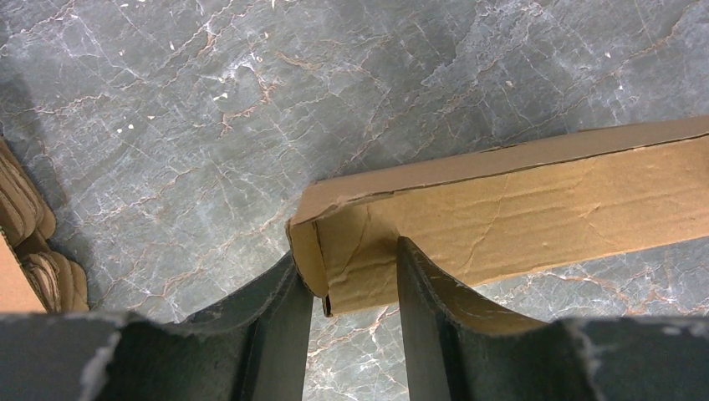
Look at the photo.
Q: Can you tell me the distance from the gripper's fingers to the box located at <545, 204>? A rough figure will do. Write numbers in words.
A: Eight centimetres.
